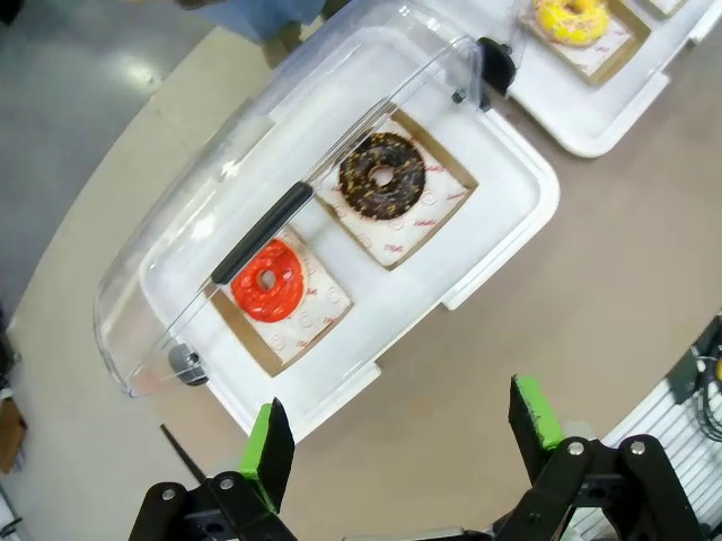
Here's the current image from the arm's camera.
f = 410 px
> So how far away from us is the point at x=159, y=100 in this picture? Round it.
Estimated at 1.52 m.
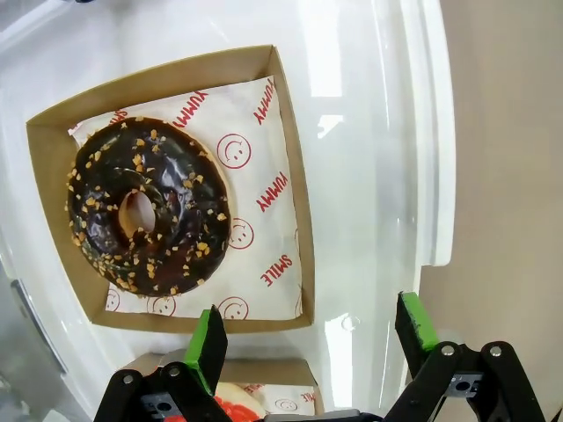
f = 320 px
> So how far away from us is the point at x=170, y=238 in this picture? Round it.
Estimated at 0.14 m.
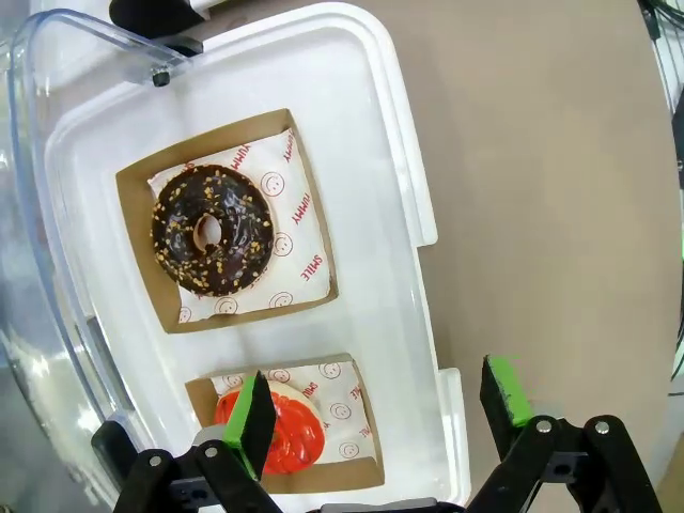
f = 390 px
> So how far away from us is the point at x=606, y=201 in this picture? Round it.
Estimated at 0.26 m.
